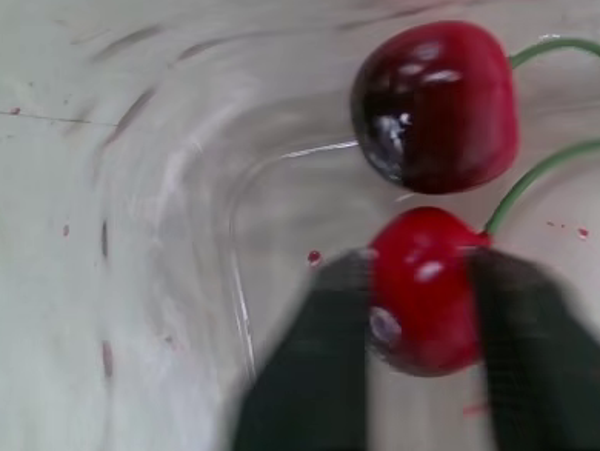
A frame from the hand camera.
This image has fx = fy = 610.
Find the true width of the red cherry at (434, 120).
Answer:
Approximately 0.029 m
